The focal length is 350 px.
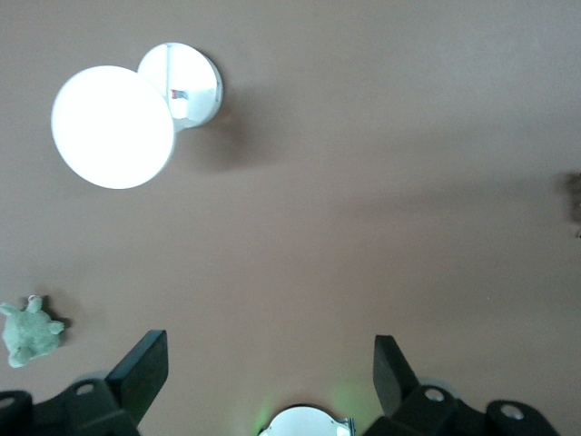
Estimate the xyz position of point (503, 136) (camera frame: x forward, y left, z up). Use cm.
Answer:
(54.9, -33.0, 13.4)

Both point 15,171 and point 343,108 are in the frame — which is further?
point 15,171

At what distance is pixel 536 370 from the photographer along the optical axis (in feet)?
2.194

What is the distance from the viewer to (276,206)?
591 millimetres

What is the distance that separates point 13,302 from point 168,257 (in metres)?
0.322

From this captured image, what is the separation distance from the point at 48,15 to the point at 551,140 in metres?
0.789

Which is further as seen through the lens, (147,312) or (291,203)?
(147,312)

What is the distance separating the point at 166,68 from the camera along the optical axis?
0.502 meters

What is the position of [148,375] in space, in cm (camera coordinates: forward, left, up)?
(13.3, 5.5, -5.8)

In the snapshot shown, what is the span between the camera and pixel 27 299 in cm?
65.7

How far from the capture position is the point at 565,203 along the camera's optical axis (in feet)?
1.891

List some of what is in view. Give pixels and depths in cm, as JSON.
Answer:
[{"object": "small green plush", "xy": [29, 331], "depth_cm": 63.0}]

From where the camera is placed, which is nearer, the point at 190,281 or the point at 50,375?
the point at 190,281

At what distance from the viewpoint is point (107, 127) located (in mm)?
342

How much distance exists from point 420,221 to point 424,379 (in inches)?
12.73

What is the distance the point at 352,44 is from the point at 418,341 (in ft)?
1.736

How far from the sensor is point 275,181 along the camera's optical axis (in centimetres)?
57.9

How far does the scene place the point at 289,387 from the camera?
0.695m
